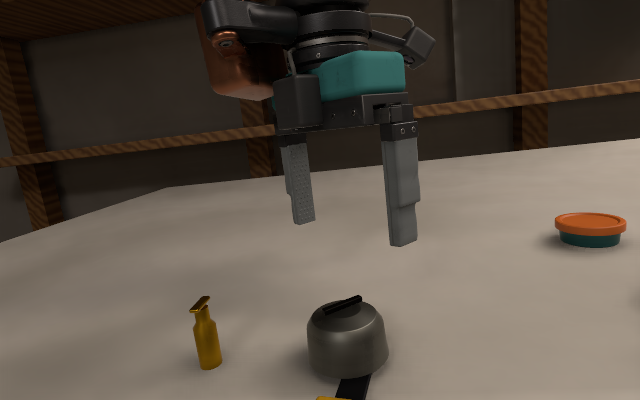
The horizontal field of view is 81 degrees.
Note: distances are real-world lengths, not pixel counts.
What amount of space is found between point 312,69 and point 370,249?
267 millimetres

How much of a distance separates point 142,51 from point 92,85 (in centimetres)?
32.3

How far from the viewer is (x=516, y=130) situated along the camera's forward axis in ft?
5.422

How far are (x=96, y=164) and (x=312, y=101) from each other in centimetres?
208.2

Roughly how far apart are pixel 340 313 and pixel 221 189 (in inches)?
40.55

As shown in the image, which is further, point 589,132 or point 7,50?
point 7,50

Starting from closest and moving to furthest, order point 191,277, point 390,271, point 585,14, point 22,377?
point 22,377, point 390,271, point 191,277, point 585,14

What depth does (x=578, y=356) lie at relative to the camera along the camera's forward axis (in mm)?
235

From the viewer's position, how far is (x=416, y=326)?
290 millimetres

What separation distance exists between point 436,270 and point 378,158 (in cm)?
145.6

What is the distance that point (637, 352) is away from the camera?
23.2 centimetres

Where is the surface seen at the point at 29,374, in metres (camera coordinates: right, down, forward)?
(-0.222, 0.133, 0.288)

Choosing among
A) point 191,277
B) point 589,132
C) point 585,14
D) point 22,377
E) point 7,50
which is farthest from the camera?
point 7,50

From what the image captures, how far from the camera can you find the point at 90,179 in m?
2.005

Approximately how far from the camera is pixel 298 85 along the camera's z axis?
257mm

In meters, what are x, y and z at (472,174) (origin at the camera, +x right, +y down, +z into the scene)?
(0.378, -0.063, 0.936)

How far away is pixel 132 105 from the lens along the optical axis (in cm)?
189.7

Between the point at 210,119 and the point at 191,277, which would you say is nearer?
the point at 191,277

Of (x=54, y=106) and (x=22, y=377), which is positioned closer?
(x=22, y=377)

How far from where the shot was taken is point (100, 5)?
1.546 meters

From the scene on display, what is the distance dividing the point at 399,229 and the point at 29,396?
0.280 m

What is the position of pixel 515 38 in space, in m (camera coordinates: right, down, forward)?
(0.815, -0.673, 1.573)

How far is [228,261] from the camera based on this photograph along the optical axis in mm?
497
